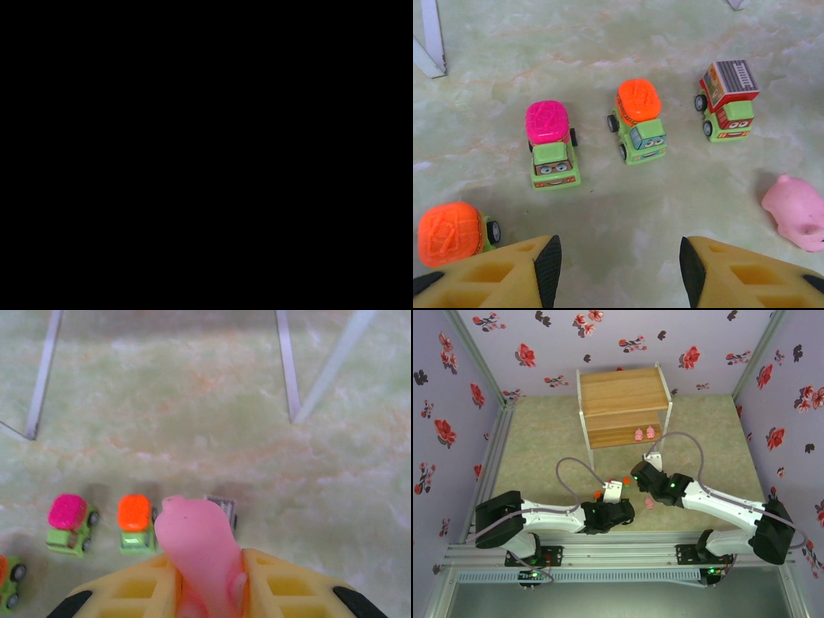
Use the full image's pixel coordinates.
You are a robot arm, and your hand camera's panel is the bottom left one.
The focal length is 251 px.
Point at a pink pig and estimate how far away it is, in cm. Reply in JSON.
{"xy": [196, 546], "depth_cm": 7.3}
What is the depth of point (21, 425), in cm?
27.1
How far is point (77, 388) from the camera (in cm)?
28.2
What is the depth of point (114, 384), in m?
0.282
